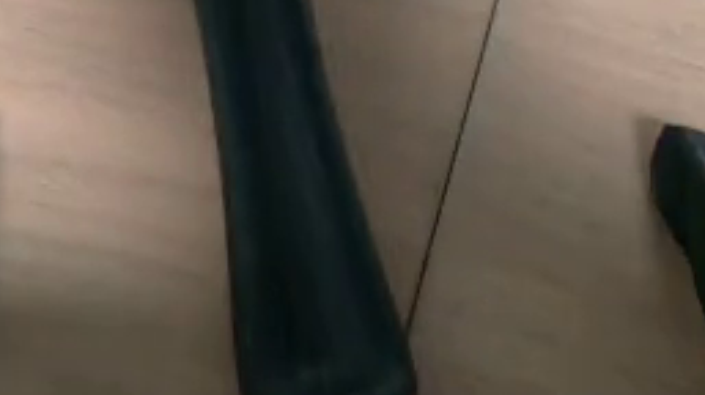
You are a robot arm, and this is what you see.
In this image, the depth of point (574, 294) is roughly 13.3 centimeters.
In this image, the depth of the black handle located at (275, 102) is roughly 12.5 centimeters.
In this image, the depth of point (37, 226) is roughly 13.1 centimeters.
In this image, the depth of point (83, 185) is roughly 13.4 centimeters.
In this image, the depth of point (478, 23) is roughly 14.6 centimeters.
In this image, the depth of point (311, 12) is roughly 13.4 centimeters.
